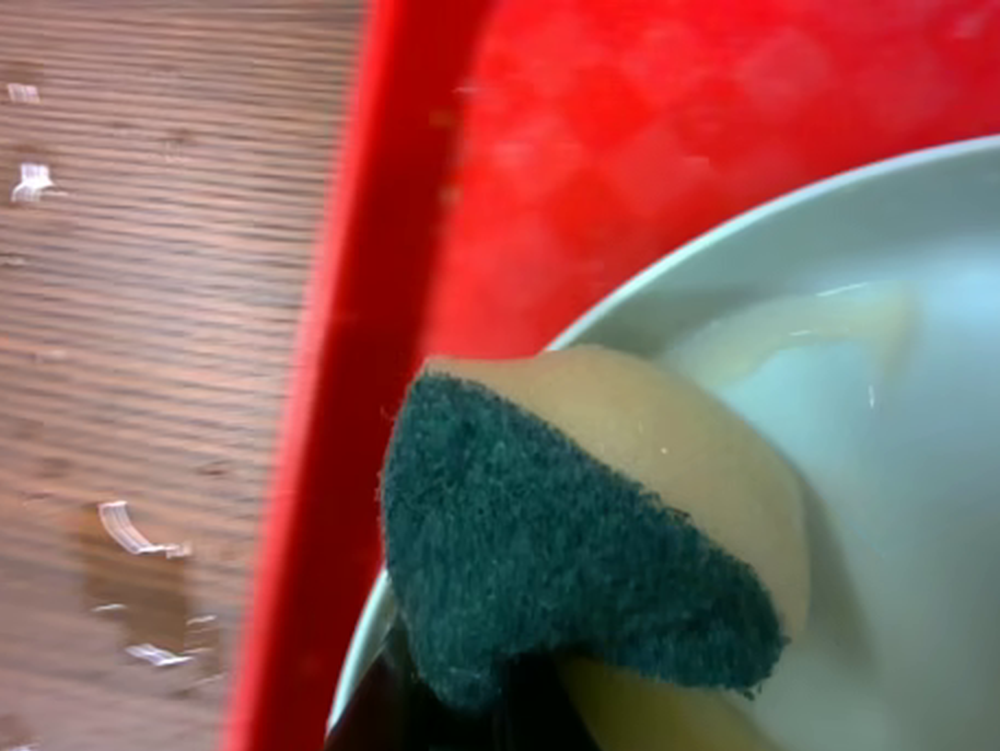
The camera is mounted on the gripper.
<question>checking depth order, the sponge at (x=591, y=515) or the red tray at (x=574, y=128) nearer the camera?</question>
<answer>the sponge</answer>
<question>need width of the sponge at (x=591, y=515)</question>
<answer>around 3.8 centimeters</answer>
